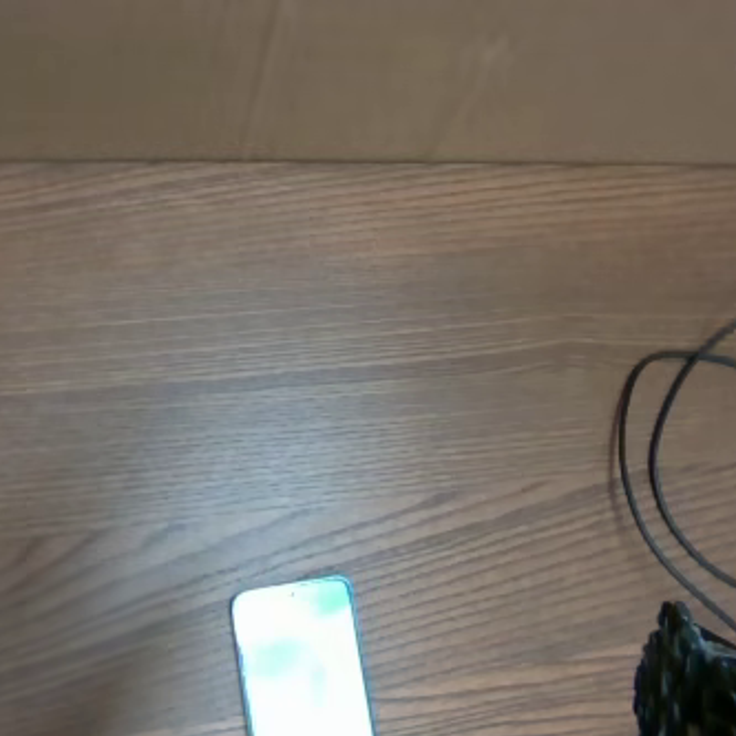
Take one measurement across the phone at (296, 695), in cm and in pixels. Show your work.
Physical size ~ 7.3 cm
Edge pixels: (247, 704), (365, 684)
Size in the image = sqrt((365 - 247)**2 + (704 - 684)**2) = 120 px
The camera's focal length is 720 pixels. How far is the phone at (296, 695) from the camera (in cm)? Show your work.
Distance = focal length * physical size / size in the image = 720 * 7.3 / 120 = 43.8 cm
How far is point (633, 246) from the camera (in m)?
0.59
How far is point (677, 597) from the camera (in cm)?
51.4
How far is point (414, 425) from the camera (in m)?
0.50
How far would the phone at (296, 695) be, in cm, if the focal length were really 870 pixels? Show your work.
Distance = focal length * physical size / size in the image = 870 * 7.3 / 120 = 52.9 cm
